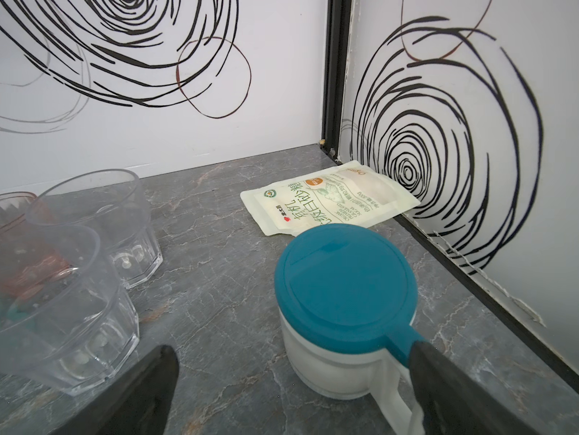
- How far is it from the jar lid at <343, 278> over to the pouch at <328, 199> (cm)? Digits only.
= 19.7
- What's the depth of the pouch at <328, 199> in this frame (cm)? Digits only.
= 33.2
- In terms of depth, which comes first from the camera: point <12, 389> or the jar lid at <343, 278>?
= jar lid at <343, 278>
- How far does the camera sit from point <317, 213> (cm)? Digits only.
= 31.3
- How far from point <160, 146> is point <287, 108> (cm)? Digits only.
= 24.5
